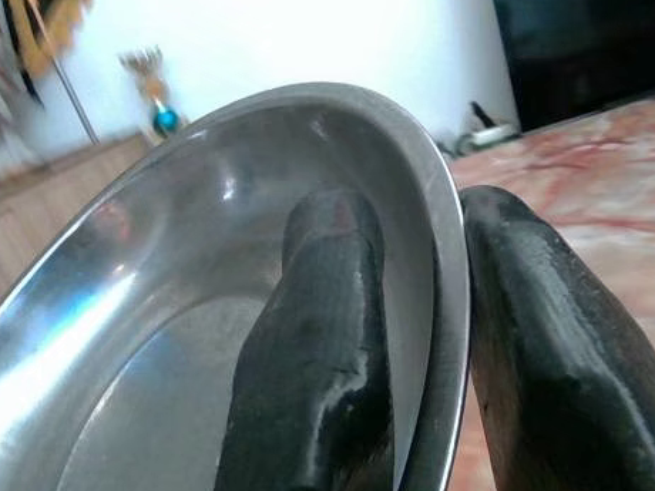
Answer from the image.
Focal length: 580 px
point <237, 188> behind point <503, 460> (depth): 11.4 centimeters
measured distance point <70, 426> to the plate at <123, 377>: 2.2 centimeters
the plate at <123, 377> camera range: 19.5 centimeters
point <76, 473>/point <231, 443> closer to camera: point <231, 443>
